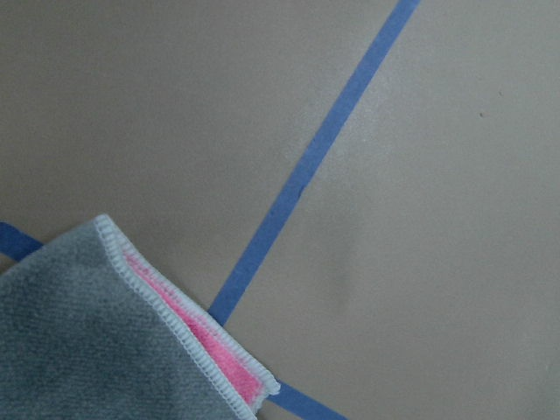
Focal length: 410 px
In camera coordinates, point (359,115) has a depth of 20.5 cm.
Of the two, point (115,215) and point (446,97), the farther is point (446,97).
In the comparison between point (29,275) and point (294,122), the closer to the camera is point (29,275).
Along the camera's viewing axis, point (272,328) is 18.7 cm out.
